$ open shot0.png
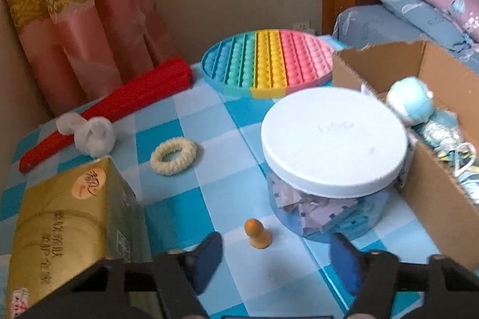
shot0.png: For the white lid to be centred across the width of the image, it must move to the left.
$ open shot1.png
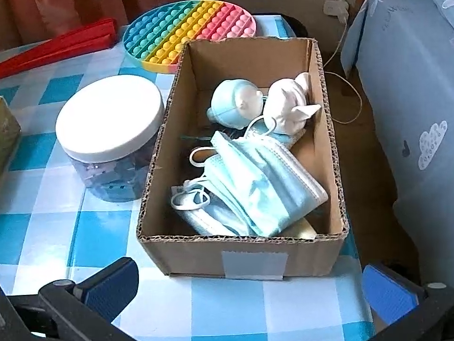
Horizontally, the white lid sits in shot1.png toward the left.
